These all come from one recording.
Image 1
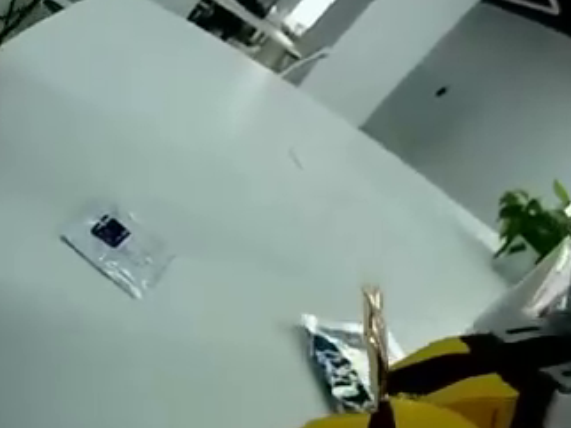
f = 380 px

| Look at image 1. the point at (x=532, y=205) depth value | 0.99 m |
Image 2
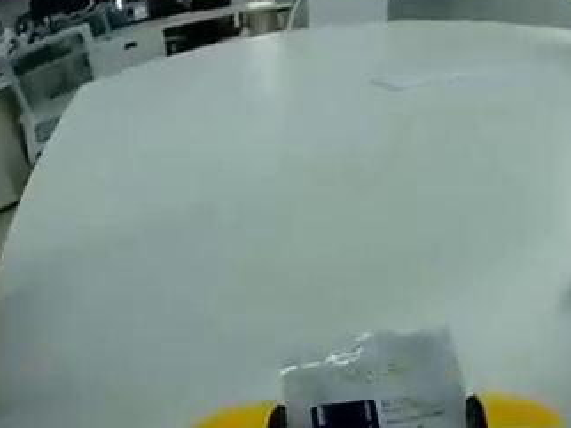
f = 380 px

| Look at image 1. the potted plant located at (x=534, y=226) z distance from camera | 0.96 m |
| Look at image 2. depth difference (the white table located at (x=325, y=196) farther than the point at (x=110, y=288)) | 0.05 m |
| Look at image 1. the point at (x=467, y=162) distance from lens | 2.84 m |
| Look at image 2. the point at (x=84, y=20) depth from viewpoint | 3.21 m |
